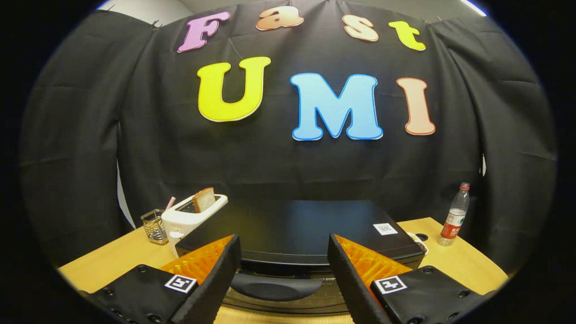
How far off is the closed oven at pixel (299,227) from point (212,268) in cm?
~20.4 cm

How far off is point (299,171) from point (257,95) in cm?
~37.2 cm

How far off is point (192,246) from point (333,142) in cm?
~58.5 cm

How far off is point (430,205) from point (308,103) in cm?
~74.1 cm

